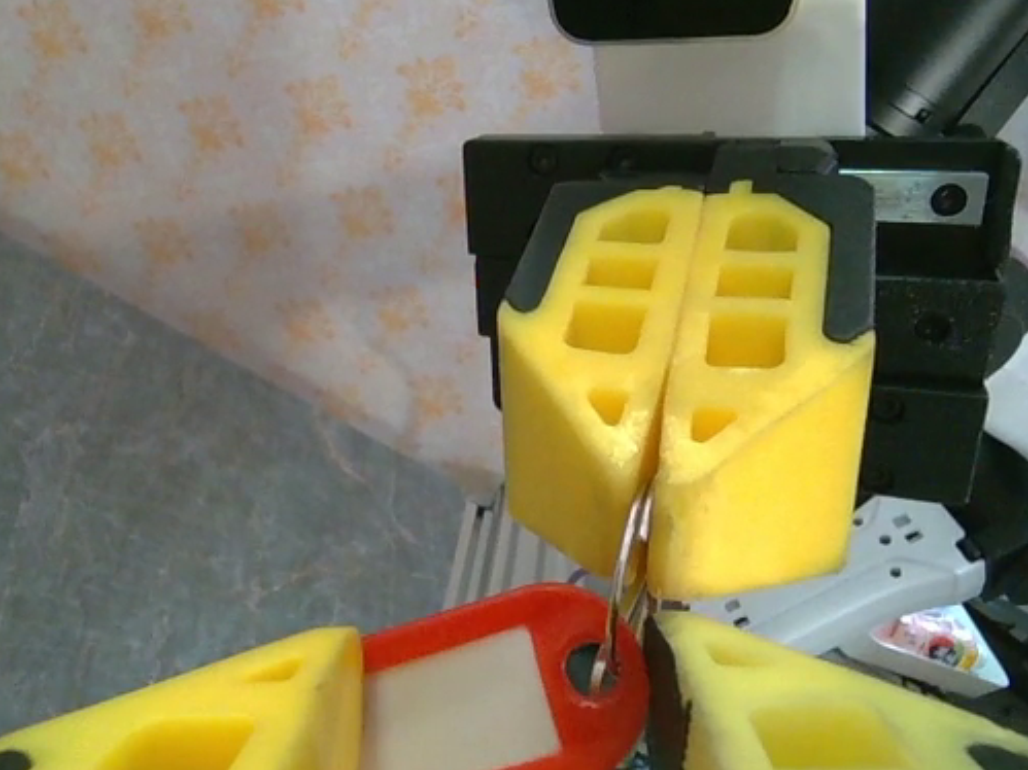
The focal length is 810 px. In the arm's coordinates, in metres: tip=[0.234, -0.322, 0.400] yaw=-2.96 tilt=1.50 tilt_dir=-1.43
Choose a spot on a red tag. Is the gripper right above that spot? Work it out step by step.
Red tag: at (478, 725)
Where the gripper would land: (509, 655)
Offset right in the picture ≈ 0.000 m
Offset up in the picture ≈ -0.006 m
Picture right, in the arm's axes = (cos(yaw), sin(yaw)) = (cos(-2.96), sin(-2.96)) = (-0.984, -0.181)
Picture up, in the arm's axes = (-sin(yaw), cos(yaw)) = (0.181, -0.984)
Move = offset right × picture right + offset up × picture up = 0.000 × (-0.984, -0.181) + (-0.006) × (0.181, -0.984) = (-0.001, 0.006) m
Goal = tip + move = (0.234, -0.322) + (-0.001, 0.006) = (0.233, -0.316) m
Distance to move = √((-0.001)² + 0.006²) = 0.006 m
Lined up (within 0.02 m)? 0.006 < 0.02, so yes
